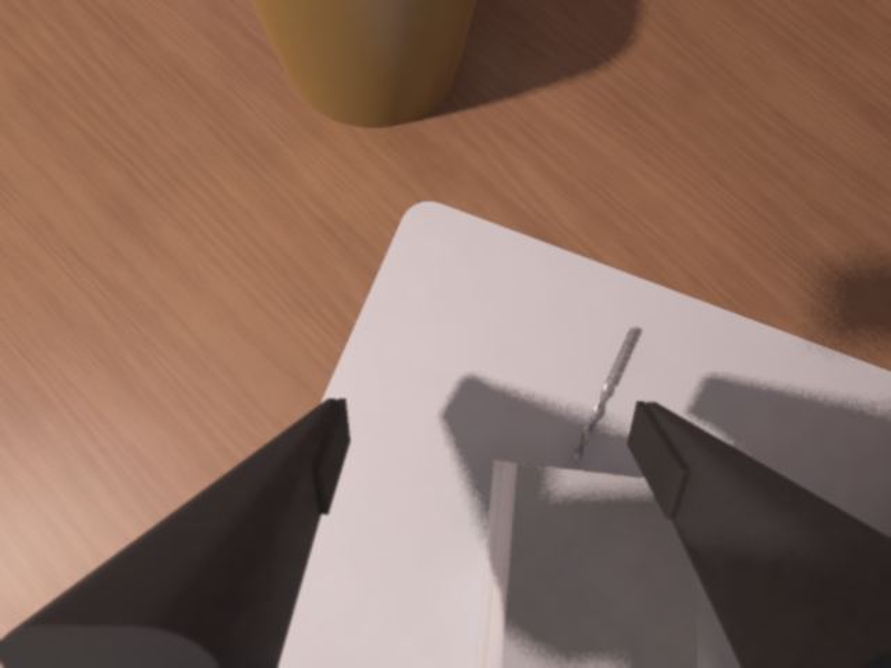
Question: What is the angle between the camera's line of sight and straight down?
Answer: 14 deg

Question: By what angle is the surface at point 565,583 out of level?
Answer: 0 deg

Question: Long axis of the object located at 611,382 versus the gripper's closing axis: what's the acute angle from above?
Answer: 62 deg

